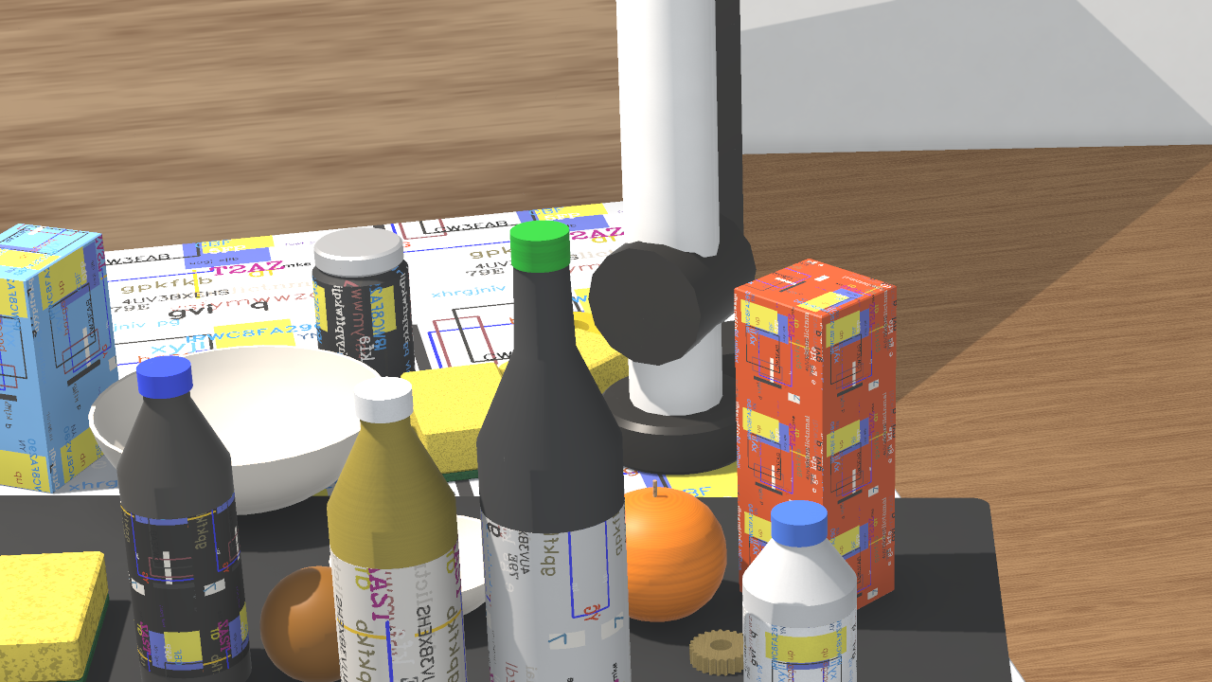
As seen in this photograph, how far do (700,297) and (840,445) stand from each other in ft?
0.707

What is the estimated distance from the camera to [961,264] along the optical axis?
181.48 inches

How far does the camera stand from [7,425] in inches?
69.21

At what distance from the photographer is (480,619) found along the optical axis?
5.198 ft

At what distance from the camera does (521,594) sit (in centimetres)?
137.2

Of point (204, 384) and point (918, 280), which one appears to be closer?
point (204, 384)

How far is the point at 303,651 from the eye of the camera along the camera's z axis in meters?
1.485

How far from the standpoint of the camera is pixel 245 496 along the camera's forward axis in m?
1.674

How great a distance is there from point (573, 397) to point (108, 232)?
36.83 inches

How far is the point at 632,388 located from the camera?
1780mm

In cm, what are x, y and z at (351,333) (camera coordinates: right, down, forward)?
(-17.5, -0.5, 182.0)

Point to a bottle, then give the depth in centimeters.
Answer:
(551, 491), 134.4 centimeters

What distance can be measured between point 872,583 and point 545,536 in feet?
0.983

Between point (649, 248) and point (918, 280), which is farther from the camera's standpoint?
point (918, 280)

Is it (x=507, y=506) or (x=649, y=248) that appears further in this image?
(x=649, y=248)

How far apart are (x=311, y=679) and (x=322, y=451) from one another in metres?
0.212

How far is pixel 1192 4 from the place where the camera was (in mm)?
5051

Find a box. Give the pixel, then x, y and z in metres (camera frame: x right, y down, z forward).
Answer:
[819,412], at (0.121, 0.041, 1.506)

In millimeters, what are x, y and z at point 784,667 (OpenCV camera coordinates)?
(95, 174, 1412)
